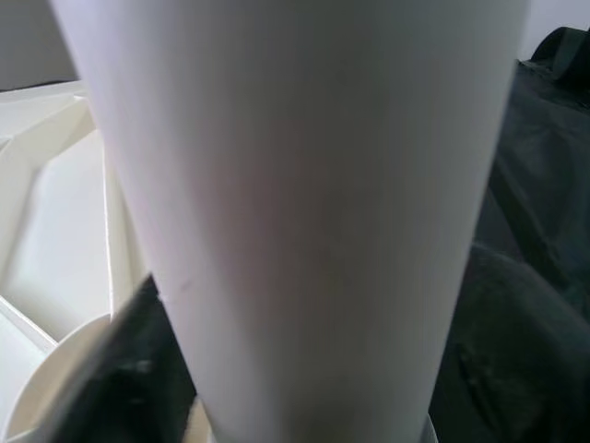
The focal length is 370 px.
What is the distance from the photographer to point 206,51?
0.04m

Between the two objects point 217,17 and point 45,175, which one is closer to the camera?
point 217,17

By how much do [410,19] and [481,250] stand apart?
48 mm

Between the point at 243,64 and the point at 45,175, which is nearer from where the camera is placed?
the point at 243,64

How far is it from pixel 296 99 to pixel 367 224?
0.059 feet

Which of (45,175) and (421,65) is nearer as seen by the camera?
(421,65)

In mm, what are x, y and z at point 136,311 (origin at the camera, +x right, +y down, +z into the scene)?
(-26, 15, 62)

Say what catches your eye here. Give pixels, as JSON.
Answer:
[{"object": "held leg", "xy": [305, 202]}]

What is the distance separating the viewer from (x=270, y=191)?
0.154 feet

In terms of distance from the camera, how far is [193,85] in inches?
1.71

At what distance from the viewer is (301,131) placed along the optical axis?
43 millimetres

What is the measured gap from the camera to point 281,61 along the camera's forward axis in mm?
41

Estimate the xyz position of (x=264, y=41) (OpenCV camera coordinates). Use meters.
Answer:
(-0.003, -0.019, 0.040)

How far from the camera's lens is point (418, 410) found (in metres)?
0.07

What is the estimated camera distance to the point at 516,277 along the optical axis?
0.211 ft

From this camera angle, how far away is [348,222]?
0.156 feet

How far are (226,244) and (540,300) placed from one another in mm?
53
